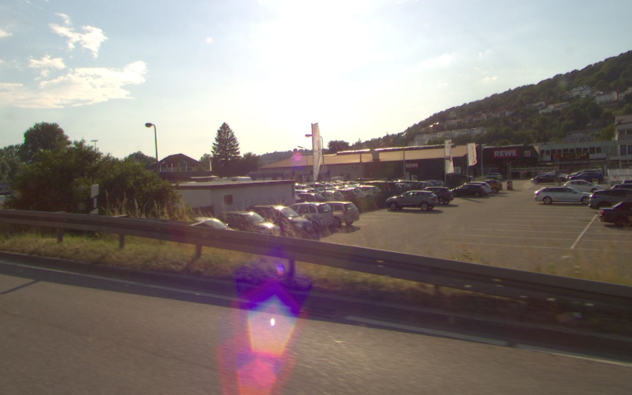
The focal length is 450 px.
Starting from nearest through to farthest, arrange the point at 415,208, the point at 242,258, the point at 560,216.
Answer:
the point at 242,258, the point at 560,216, the point at 415,208

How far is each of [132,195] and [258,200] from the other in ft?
45.6

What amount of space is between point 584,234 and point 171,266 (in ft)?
73.9

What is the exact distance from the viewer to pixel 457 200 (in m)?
50.4

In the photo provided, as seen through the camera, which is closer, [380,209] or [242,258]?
[242,258]

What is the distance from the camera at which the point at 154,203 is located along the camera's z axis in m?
13.4

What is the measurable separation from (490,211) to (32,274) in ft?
115

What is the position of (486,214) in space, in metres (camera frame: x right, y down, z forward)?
(12.79, 1.17, 34.65)

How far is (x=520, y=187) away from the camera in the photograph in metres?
72.8

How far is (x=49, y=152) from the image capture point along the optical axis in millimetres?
13981

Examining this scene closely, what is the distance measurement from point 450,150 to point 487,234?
3478 centimetres

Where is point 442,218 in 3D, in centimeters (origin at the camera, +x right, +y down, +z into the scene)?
(885, 139, 3220)

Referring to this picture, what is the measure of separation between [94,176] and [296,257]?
426 inches

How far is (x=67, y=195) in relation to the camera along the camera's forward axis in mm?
12601

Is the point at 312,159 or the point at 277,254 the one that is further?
the point at 312,159

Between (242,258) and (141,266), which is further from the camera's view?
(242,258)

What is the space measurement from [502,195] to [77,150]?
53819mm

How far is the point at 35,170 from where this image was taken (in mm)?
14085

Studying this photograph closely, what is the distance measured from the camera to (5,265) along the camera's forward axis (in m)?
7.93

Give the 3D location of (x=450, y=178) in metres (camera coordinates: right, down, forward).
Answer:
(17.77, -2.51, 60.50)

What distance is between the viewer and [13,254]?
8468mm

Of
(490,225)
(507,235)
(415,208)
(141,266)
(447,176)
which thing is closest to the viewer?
(141,266)

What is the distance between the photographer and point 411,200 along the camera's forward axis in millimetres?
38034
